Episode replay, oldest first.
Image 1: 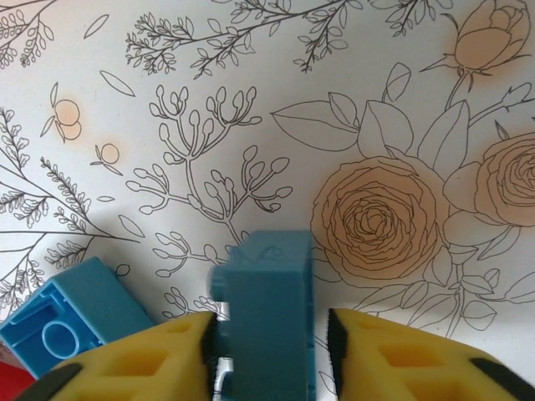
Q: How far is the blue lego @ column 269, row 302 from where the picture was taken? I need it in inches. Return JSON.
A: {"estimate_in": 3.0}
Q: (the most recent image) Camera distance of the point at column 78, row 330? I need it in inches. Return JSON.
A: {"estimate_in": 3.9}
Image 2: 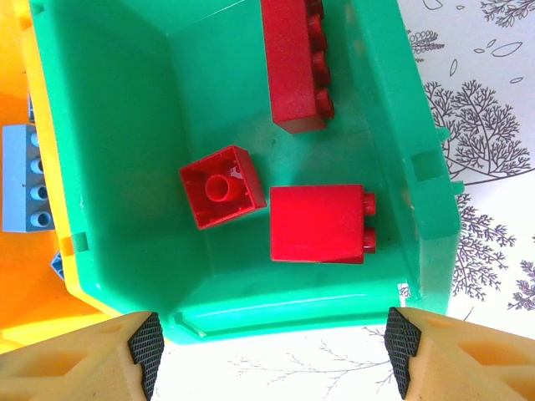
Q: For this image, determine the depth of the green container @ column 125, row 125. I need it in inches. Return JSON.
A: {"estimate_in": 5.5}
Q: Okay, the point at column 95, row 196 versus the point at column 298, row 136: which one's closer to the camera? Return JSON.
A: {"estimate": "point at column 95, row 196"}
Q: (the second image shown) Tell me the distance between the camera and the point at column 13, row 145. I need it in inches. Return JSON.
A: {"estimate_in": 7.5}
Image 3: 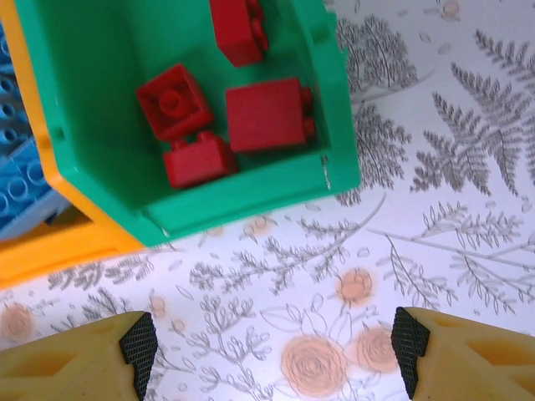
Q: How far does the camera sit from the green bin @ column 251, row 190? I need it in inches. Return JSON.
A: {"estimate_in": 6.3}
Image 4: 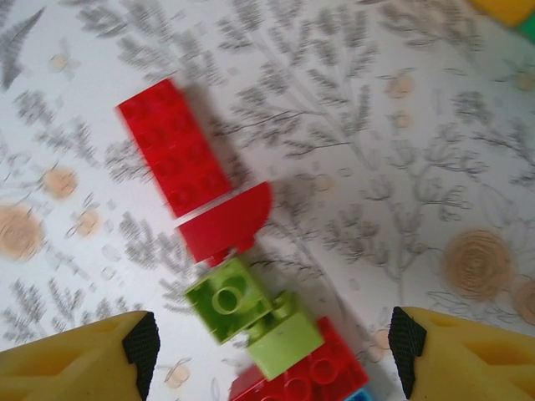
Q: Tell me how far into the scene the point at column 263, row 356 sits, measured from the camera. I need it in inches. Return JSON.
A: {"estimate_in": 5.9}
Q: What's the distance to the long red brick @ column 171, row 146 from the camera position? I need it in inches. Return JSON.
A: {"estimate_in": 6.3}
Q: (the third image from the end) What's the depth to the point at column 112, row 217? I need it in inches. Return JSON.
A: {"estimate_in": 4.8}
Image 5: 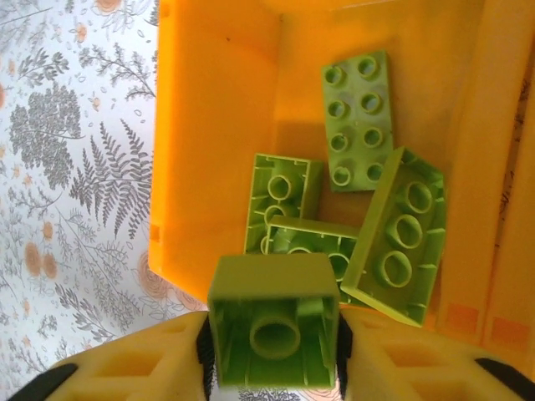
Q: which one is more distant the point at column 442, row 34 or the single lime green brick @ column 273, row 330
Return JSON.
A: {"estimate": "point at column 442, row 34"}
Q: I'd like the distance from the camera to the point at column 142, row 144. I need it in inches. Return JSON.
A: {"estimate_in": 10.1}
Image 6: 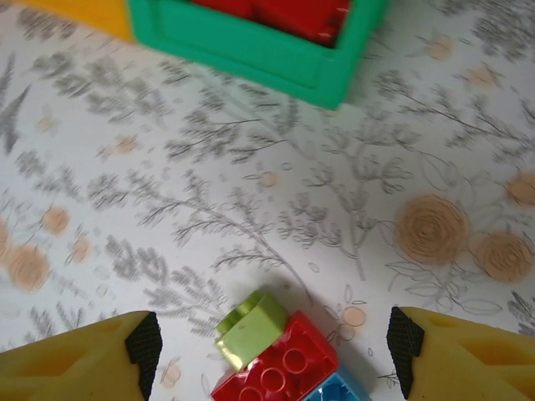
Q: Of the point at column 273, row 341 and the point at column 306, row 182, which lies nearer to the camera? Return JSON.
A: {"estimate": "point at column 273, row 341"}
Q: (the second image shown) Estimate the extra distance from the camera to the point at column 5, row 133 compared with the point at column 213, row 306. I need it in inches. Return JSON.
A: {"estimate_in": 2.2}
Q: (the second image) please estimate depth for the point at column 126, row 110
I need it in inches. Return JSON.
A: {"estimate_in": 5.6}
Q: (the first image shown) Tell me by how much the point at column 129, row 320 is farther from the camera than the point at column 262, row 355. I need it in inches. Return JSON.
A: {"estimate_in": 1.1}
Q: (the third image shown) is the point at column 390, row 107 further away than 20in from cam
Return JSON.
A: {"estimate": false}
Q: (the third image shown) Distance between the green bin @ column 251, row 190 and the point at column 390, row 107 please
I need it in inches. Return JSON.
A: {"estimate_in": 3.7}
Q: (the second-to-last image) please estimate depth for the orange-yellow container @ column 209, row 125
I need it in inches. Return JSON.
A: {"estimate_in": 5.9}
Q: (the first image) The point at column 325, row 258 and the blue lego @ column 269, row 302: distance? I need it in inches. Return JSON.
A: {"estimate_in": 1.3}
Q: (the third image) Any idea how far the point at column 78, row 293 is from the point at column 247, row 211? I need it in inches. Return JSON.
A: {"estimate_in": 6.0}
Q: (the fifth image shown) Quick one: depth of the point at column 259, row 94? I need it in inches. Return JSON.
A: {"estimate_in": 6.9}
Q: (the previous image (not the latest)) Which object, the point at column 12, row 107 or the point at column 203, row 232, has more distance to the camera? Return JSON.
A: {"estimate": "point at column 12, row 107"}
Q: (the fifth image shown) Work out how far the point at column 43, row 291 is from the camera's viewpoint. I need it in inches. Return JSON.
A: {"estimate_in": 14.5}
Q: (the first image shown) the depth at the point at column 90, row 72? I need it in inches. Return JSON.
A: {"estimate_in": 4.2}
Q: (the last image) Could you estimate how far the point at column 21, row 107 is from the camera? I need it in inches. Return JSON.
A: {"estimate_in": 8.8}
